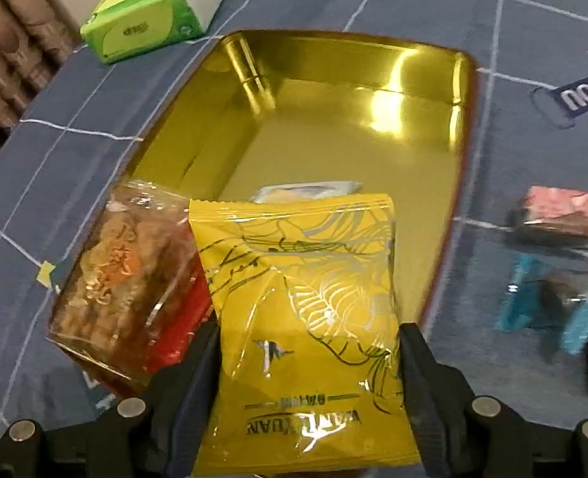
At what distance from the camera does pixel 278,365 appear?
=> Roughly 4.0 in.
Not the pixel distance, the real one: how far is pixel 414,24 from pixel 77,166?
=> 12.4 in or so.
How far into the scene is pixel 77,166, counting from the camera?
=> Depth: 12.1 in.
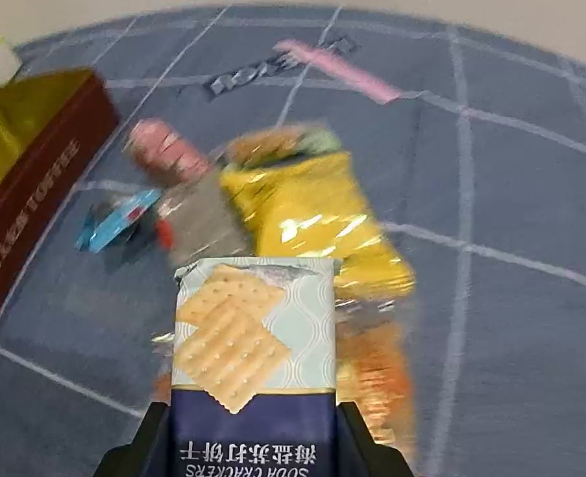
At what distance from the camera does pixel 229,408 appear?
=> Roughly 4.0 in.
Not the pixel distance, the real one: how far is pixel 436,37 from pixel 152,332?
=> 14.0 in or so.
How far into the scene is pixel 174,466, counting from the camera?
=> Depth: 3.6 in.
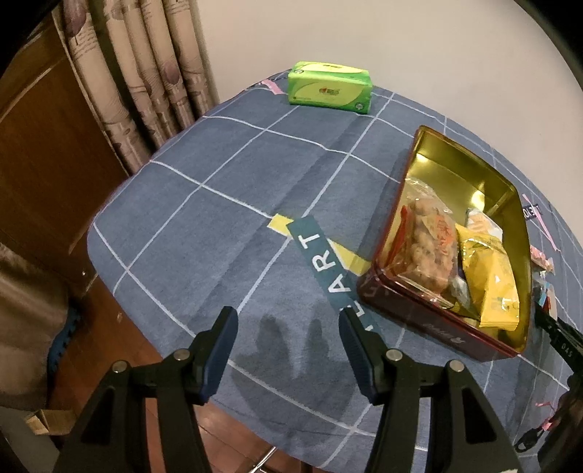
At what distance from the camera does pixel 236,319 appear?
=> Roughly 4.5 in.
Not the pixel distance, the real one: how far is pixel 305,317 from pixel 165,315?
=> 4.7 in or so.
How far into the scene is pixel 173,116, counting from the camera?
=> Depth: 23.4 in.
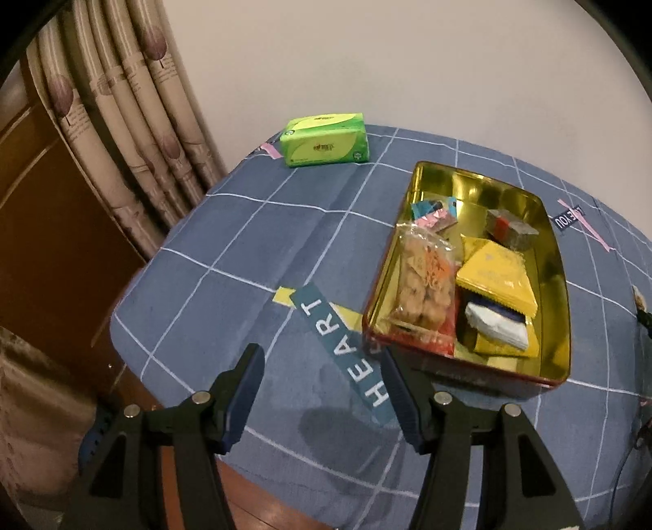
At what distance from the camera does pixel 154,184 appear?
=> Roughly 22.9 in.
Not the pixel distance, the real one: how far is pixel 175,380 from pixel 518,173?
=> 23.2 in or so.
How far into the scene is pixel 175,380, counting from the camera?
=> Depth: 7.9 in.
